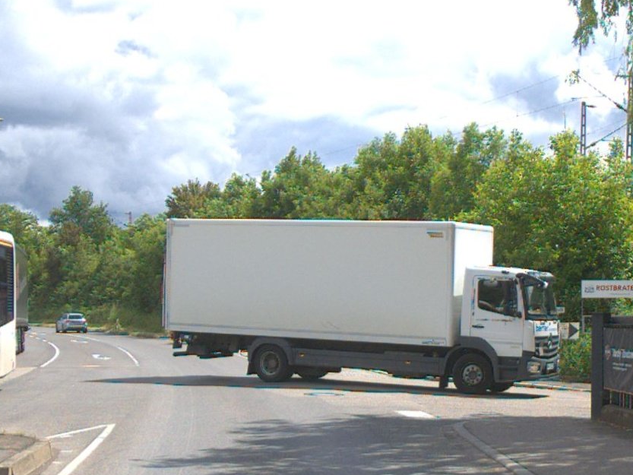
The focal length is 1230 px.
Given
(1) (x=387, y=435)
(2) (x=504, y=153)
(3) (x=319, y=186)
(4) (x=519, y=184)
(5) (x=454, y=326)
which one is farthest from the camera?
(3) (x=319, y=186)

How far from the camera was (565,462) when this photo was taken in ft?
38.7

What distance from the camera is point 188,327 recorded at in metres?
28.8

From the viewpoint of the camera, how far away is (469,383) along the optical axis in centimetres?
2584

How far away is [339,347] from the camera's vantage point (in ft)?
91.0

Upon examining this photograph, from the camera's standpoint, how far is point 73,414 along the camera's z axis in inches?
728

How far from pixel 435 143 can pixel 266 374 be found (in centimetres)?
2517

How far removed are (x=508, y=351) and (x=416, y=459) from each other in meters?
13.0

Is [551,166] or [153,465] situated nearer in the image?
[153,465]

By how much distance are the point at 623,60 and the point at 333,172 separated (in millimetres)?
36646

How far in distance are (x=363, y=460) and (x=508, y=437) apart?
272 cm

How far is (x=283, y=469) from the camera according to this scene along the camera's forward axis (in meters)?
11.7

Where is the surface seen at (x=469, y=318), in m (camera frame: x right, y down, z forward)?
(3.23, 1.62, 25.74)

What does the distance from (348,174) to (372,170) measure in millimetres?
1204

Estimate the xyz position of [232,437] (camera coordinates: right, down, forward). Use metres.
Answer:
(-1.03, 2.32, 14.91)

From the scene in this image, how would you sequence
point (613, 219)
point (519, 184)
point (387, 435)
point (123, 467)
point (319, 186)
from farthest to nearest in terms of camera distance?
point (319, 186) > point (519, 184) > point (613, 219) > point (387, 435) > point (123, 467)

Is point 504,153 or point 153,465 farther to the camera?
point 504,153

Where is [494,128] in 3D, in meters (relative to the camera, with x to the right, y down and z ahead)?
(5.98, -3.47, 41.35)

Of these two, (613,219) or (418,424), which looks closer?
(418,424)

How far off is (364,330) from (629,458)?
1492 cm

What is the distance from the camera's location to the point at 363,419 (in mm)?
17369

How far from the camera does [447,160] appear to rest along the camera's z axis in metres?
41.9

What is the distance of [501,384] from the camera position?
27538 millimetres
